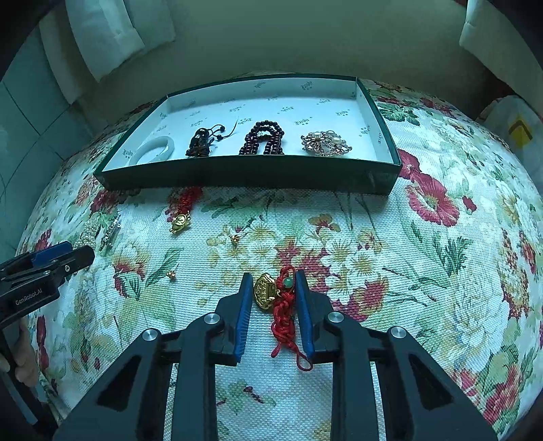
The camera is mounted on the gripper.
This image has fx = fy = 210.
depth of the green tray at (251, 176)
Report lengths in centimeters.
16.3 centimeters

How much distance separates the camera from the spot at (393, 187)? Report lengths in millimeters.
159 millimeters

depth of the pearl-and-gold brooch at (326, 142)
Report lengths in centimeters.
18.0 centimeters

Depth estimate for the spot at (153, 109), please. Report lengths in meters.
0.270 meters

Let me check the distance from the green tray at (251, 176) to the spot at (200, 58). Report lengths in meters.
0.493 meters

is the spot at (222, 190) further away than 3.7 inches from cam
yes

